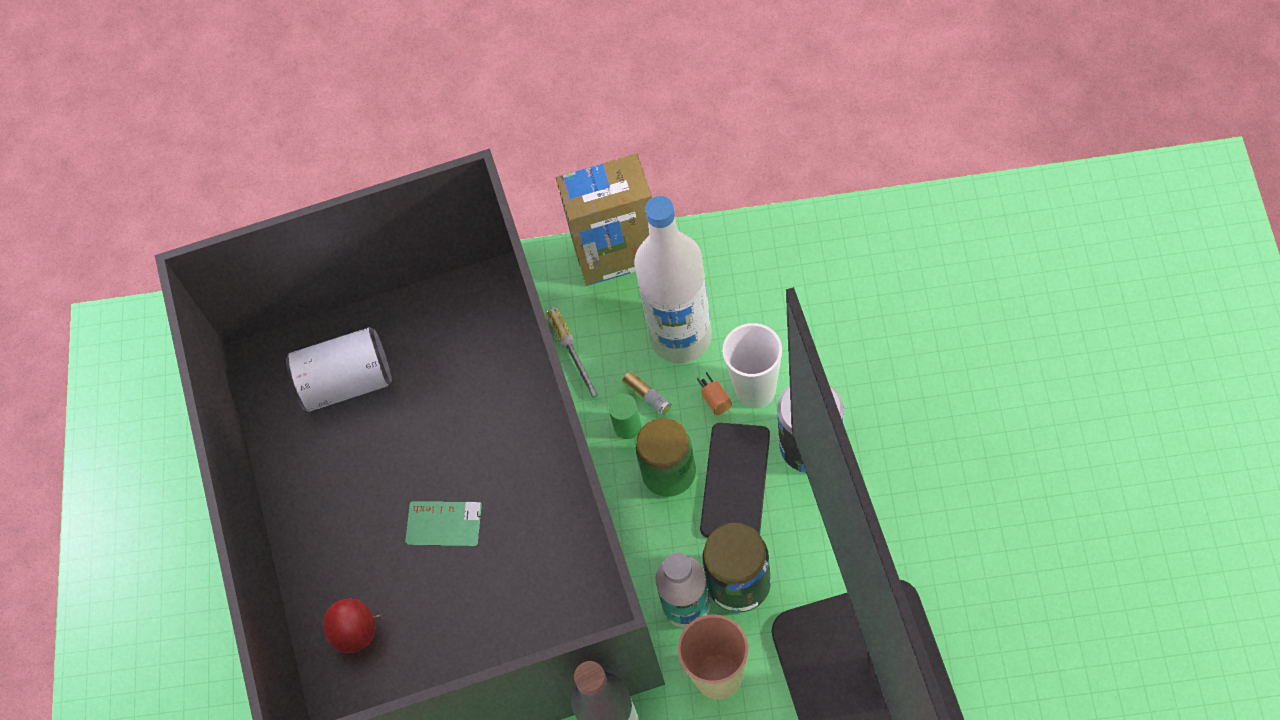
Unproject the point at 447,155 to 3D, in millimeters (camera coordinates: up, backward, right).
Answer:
(363, -3019, -341)

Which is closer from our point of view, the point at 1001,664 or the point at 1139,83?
the point at 1001,664

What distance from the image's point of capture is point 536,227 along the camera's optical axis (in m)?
2.936

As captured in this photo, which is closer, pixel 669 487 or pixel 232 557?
pixel 232 557

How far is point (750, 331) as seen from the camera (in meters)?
1.957

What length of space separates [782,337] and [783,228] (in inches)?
5.99

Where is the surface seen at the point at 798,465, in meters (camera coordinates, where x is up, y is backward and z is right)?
(-0.122, -1.961, 0.183)

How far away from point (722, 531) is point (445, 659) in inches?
13.88

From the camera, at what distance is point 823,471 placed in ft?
5.501

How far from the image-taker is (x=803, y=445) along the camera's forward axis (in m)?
1.784

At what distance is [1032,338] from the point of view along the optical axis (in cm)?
202.7

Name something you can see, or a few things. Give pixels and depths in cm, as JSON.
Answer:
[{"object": "can", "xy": [338, 369], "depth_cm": 201.6}, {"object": "cylinder", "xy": [624, 416], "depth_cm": 197.1}]

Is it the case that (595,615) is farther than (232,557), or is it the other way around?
(595,615)

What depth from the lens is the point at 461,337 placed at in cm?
209.8

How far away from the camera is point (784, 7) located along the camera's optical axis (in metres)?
3.089

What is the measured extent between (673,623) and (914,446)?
1.148ft

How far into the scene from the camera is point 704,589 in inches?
72.68

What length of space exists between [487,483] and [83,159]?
1.456m
